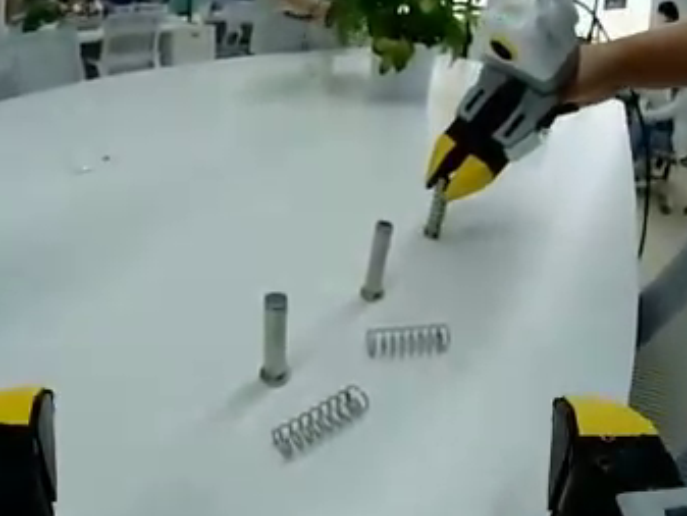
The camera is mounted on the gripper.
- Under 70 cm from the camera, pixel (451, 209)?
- yep
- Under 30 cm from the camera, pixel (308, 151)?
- nope
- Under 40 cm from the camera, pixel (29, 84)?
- nope
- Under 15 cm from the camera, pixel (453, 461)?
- nope
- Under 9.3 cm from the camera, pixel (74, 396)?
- nope
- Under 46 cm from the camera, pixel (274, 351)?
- yep
